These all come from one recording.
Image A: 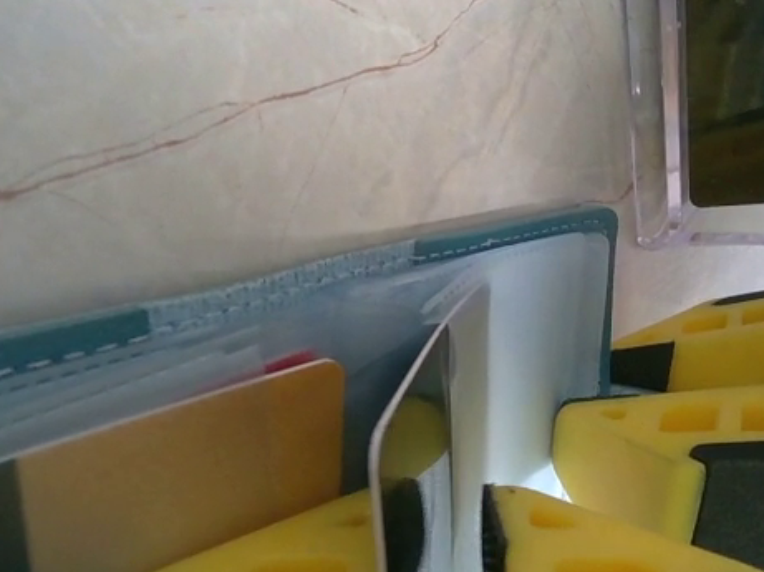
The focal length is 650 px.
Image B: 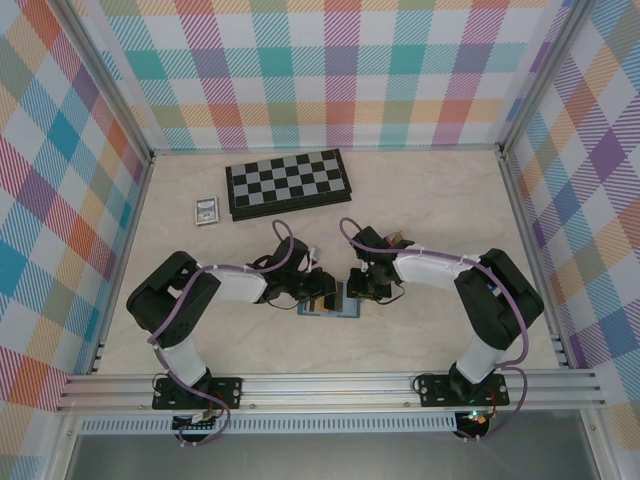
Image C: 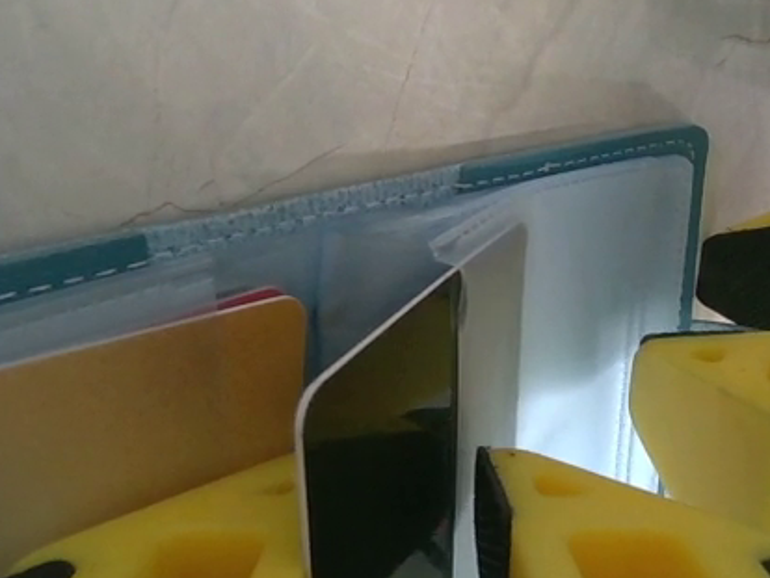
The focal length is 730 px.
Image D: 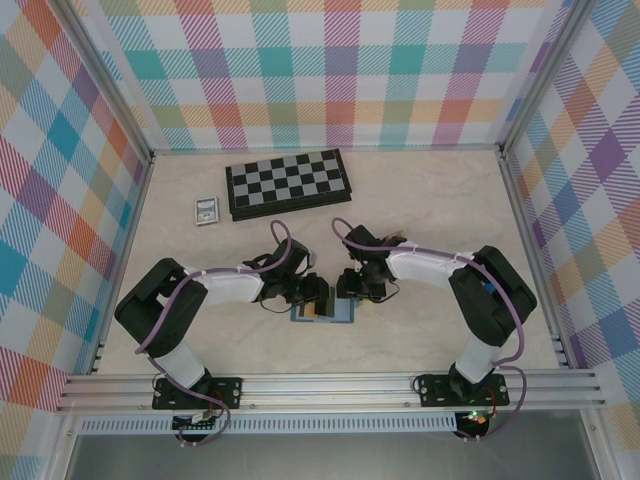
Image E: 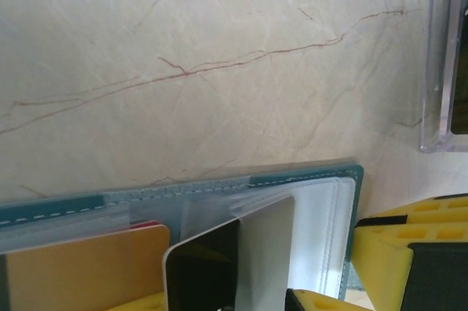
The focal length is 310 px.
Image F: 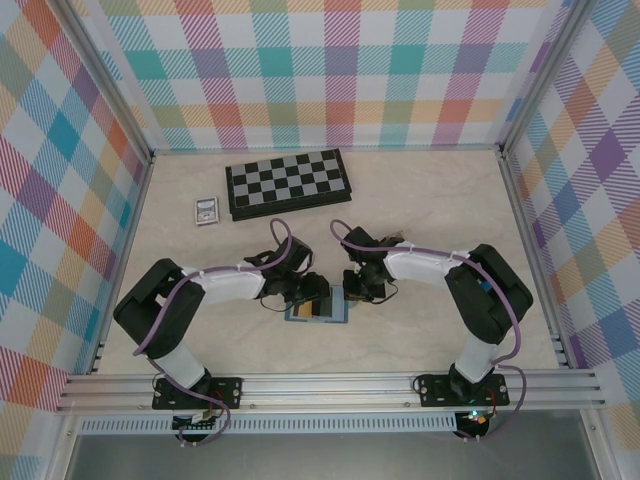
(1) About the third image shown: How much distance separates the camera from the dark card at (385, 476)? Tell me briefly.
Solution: Roughly 3.1 inches.
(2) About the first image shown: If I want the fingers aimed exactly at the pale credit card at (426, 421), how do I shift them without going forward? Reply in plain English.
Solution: 0.1 inches to the left and 0.6 inches up to line up with the pale credit card at (426, 421).
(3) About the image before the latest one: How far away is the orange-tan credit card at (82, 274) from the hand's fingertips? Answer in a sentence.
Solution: Distance is 1.8 inches.
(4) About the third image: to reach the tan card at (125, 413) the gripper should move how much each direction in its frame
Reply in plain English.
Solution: Approximately 1.2 inches to the left, 0.9 inches up and 0.5 inches back.
